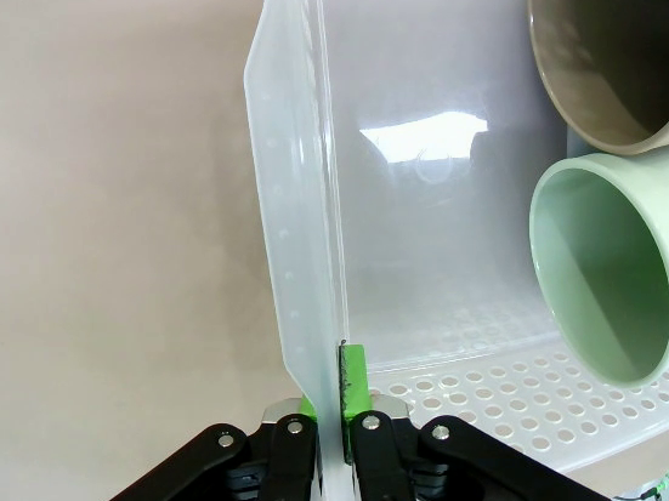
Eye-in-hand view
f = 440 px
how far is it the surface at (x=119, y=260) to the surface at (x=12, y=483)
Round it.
They're about 20cm apart.
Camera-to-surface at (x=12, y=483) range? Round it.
21cm.
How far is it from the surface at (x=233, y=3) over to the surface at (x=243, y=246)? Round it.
About 10cm apart.
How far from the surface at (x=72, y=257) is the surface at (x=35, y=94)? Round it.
Best guess: 8cm.
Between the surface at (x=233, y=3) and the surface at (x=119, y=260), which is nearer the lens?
The surface at (x=233, y=3) is nearer.
